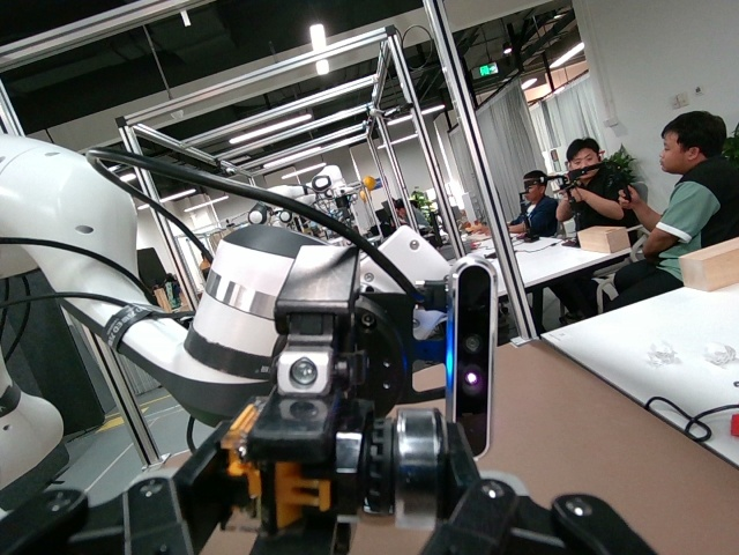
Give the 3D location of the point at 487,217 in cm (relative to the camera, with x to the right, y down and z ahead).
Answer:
(32.8, -17.5, 126.8)

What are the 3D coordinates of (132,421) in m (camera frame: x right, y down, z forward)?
(-0.668, 0.395, 1.234)

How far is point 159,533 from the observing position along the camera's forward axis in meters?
0.09

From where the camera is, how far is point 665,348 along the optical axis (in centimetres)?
101.0

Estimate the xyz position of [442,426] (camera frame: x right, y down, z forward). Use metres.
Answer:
(0.024, 0.050, 0.153)

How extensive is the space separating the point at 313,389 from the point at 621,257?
2156mm

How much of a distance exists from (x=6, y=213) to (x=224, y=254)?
0.24 metres

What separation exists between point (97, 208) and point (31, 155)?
0.07 meters

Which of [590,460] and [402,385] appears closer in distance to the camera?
[402,385]

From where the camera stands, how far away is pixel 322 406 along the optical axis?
154 mm

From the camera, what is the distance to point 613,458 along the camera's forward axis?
72.1 cm

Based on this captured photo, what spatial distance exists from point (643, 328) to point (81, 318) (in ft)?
3.98

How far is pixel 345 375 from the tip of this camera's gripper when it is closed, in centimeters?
2.4

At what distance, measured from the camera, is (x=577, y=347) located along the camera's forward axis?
1.16 metres

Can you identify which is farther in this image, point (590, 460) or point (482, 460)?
point (482, 460)

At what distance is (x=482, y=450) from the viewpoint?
216 millimetres

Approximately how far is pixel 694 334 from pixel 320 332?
1.16 metres

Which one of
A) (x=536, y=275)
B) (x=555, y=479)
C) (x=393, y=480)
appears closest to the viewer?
(x=393, y=480)

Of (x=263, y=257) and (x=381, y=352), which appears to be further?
(x=263, y=257)

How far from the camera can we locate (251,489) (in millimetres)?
140

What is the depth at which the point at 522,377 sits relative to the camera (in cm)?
109.3

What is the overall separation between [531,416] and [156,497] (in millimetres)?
923

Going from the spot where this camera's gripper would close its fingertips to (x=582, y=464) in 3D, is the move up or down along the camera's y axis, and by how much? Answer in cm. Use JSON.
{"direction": "down", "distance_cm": 24.5}

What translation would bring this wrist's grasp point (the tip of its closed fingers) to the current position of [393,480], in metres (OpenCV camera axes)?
(0.017, 0.004, -0.022)

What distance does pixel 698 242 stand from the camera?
2.01 metres

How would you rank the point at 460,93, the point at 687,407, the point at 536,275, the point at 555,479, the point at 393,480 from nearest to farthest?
the point at 393,480 → the point at 555,479 → the point at 687,407 → the point at 460,93 → the point at 536,275

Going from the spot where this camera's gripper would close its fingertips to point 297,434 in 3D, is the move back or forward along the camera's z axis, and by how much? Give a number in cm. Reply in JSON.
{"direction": "back", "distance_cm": 2.2}
